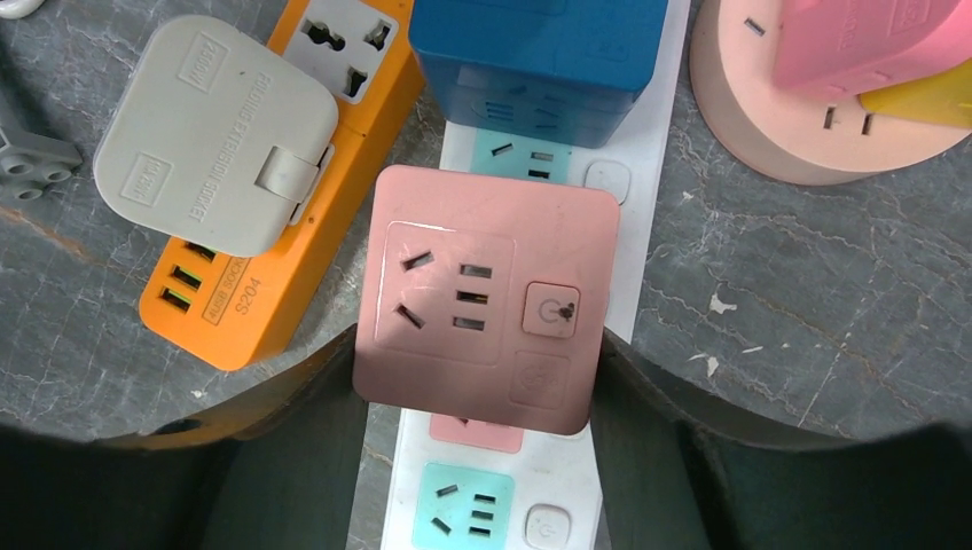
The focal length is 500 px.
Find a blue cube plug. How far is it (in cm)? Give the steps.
Location: (538, 65)
Edges: (424, 73), (652, 73)
Size in pixels = 652 - 424 = 228 px
Physical size ≈ 5.7 cm
Depth = focal length · physical size / size in pixels = 500 · 5.7 / 228 = 12.5 cm
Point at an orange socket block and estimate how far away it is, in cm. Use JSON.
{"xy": [224, 304], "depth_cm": 18.4}
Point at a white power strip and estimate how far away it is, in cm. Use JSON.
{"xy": [541, 512], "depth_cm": 17.9}
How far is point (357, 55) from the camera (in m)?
0.178
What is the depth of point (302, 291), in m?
0.197
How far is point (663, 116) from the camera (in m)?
0.171
